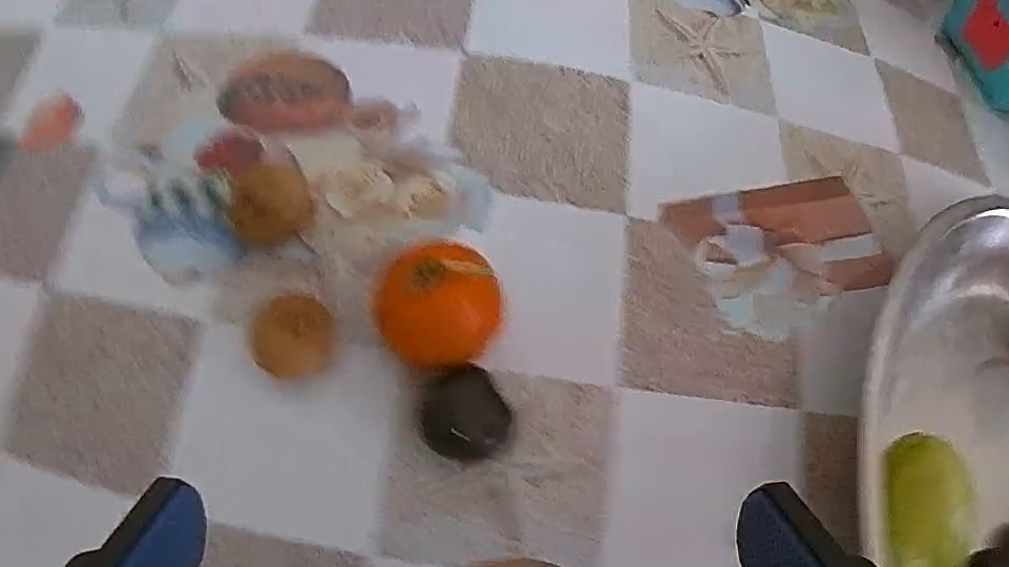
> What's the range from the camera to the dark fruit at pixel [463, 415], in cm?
16.9 cm
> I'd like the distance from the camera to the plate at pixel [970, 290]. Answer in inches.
8.3 in
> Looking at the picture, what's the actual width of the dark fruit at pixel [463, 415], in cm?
2.6 cm
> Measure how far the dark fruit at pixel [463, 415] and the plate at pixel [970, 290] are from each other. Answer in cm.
22.0 cm
